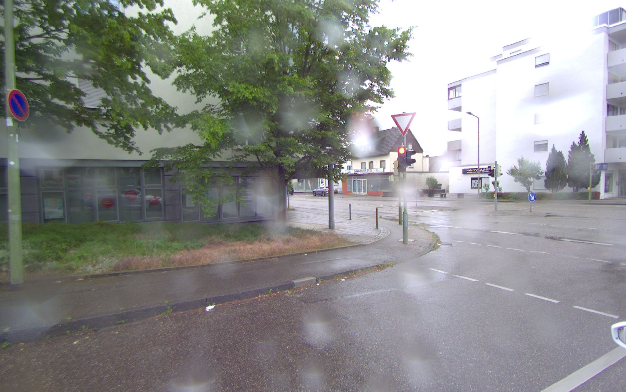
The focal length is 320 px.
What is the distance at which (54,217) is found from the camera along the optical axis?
9.68m

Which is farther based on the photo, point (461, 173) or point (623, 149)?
point (461, 173)

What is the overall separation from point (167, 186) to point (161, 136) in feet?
5.36

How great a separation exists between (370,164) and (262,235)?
47586mm

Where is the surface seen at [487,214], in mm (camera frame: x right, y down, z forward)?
(10754, 1087, 19720)

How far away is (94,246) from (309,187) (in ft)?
193

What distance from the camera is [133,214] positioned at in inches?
426

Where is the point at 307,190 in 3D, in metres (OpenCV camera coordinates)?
(-1.10, -0.96, 65.25)

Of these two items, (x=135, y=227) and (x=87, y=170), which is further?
(x=87, y=170)

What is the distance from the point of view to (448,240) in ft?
38.8

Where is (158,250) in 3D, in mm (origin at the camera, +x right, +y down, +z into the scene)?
(-3083, 1050, 6452)

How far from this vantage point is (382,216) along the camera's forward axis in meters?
20.8

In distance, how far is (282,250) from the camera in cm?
768

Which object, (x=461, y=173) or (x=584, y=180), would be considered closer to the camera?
(x=584, y=180)

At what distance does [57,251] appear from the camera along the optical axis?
5.77 m

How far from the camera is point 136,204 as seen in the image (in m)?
11.0

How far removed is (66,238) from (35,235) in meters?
0.59

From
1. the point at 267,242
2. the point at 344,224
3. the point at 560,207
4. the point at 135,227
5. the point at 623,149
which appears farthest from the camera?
the point at 623,149

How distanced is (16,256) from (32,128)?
2658 mm

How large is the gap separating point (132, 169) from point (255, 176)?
433cm

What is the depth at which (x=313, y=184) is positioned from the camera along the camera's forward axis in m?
65.3

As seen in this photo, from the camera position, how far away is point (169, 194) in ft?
36.9

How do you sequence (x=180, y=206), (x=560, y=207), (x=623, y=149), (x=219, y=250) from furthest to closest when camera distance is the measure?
(x=623, y=149) → (x=560, y=207) → (x=180, y=206) → (x=219, y=250)
